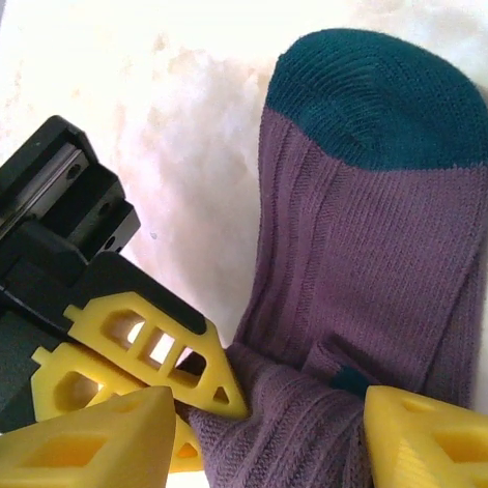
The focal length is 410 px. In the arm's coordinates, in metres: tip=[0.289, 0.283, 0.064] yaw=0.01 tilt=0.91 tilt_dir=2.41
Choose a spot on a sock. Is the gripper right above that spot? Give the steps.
Sock: pixel (378, 145)
Where the gripper would land: (339, 387)
Gap right in the picture ≈ 0.010 m
Gap up in the picture ≈ 0.071 m
Picture right, in the arm's axes = (cos(yaw), sin(yaw)) = (cos(0.01), sin(0.01)) = (1.000, 0.010)
Picture up, in the arm's axes = (-sin(yaw), cos(yaw)) = (-0.010, 1.000)
Move = gap right * picture right + gap up * picture up = 0.010 * (1.000, 0.010) + 0.071 * (-0.010, 1.000) = (0.009, 0.071) m
New position = tip + move = (0.289, 0.283) + (0.009, 0.071) = (0.298, 0.354) m
Length of the move = sqrt(0.009^2 + 0.071^2) = 0.072 m
Lined up (within 0.02 m)? 0.072 >= 0.02, so no
